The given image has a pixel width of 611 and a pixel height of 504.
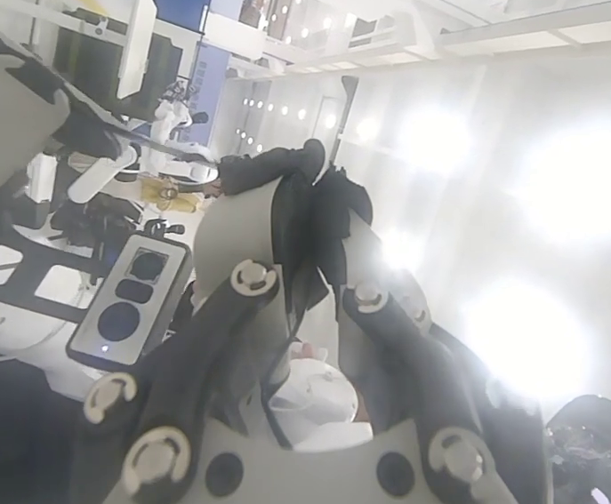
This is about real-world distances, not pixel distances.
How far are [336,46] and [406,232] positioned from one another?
3.484 metres

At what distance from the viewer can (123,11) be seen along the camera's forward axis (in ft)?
14.024

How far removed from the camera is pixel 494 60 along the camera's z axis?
15.502 feet

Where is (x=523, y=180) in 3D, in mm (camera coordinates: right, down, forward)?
(2537, -855, 4435)

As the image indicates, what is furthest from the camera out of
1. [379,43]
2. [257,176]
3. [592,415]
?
[379,43]

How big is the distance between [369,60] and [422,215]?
9.253 feet

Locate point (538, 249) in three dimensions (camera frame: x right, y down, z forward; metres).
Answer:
(2.575, -0.066, 4.323)

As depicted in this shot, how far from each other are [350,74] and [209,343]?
298.88 inches

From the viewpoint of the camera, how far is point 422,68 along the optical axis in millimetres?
5672

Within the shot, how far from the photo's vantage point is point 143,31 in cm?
202.5

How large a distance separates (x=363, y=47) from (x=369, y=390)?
22.662 feet

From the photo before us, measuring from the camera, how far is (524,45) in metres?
4.258

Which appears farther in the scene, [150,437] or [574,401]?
[574,401]

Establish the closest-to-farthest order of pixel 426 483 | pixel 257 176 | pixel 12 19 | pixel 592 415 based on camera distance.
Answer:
1. pixel 426 483
2. pixel 257 176
3. pixel 592 415
4. pixel 12 19

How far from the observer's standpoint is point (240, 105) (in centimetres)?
688.0

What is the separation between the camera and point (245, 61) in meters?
6.358

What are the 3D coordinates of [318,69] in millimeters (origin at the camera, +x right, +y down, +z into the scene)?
(249, -3416, 6888)

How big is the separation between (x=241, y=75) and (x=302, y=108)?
1328 mm

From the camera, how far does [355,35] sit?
6210 millimetres

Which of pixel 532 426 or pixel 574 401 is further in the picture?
pixel 574 401

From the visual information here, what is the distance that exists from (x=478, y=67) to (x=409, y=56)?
1311 mm

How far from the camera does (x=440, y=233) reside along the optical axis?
5442 mm

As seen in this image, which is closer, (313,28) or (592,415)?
(592,415)
